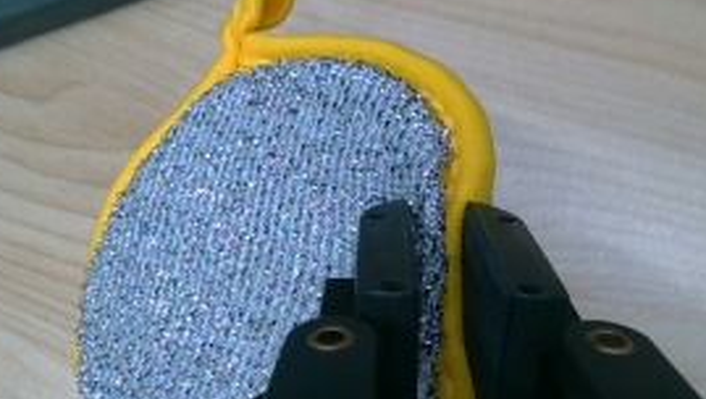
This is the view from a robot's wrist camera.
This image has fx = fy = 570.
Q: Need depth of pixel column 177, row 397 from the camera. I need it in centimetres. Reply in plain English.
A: Along the camera's viewing axis, pixel column 177, row 397 is 11.0 centimetres out.
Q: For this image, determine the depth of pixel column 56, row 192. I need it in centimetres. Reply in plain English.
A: In this image, the depth of pixel column 56, row 192 is roughly 20.1 centimetres.
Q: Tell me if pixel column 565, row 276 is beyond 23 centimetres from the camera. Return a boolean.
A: false
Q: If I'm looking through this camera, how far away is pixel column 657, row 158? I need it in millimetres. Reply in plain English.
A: In this image, the depth of pixel column 657, row 158 is roughly 160 millimetres.
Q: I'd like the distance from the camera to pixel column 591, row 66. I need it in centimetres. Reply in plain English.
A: From the viewpoint of this photo, pixel column 591, row 66 is 17.4 centimetres away.
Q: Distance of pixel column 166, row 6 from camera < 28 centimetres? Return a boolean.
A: true
